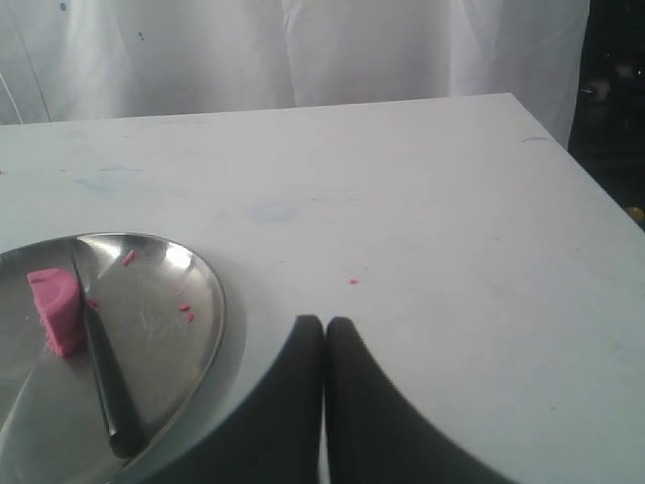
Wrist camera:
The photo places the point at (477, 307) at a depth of 35.6 cm.
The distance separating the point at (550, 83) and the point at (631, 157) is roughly 126.1 cm.
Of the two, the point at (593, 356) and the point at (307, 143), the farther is the point at (307, 143).
